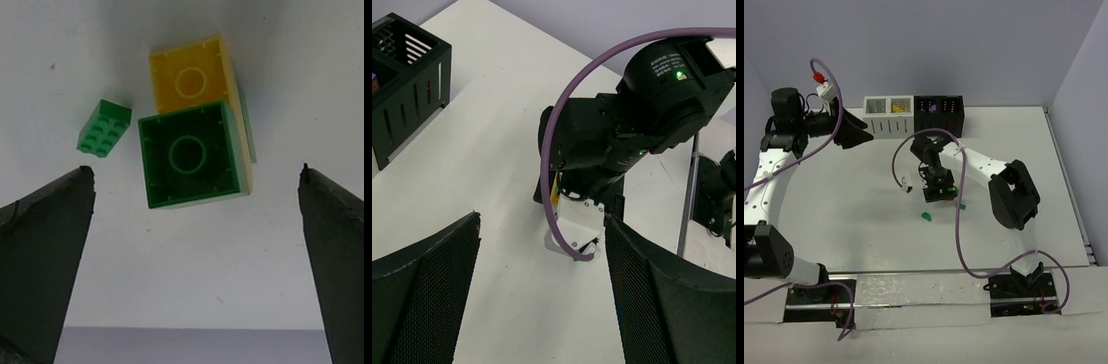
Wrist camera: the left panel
Operator: How much is the width of the small green lego at 104,128 (centimeters)?
Robot: Approx. 1.7 cm
Operator: Which would the camera see as farther away: the yellow lego at 190,76 or the small green lego at 104,128?
Robot: The small green lego
